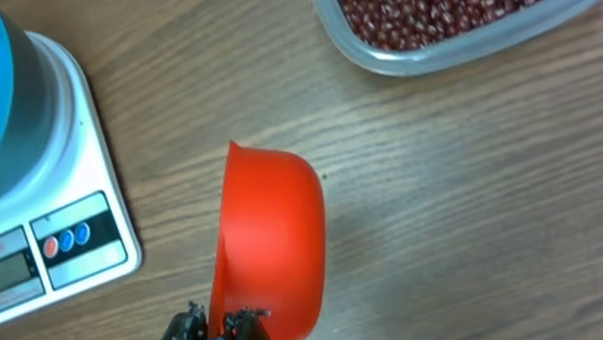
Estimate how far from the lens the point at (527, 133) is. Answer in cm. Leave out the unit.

31.6

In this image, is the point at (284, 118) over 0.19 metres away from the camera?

yes

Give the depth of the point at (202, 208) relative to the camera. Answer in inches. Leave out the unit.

13.4

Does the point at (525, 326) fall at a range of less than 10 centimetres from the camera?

no

